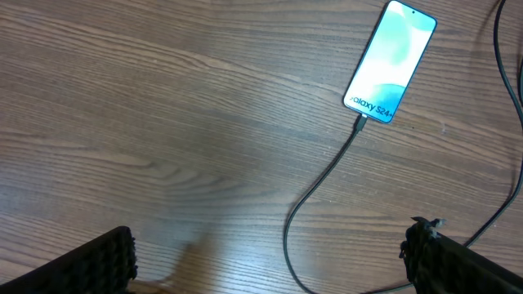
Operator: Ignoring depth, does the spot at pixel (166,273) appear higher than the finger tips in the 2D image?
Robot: No.
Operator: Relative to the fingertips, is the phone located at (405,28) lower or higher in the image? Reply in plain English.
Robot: The phone located at (405,28) is higher in the image.
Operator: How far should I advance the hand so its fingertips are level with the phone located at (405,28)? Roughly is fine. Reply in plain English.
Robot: Only counting the approach direction, the phone is forward of the fingertip plane by 13 inches.
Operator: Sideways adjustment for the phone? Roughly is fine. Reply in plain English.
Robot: The side offset from the fingertips to the phone works out to 8 inches right.
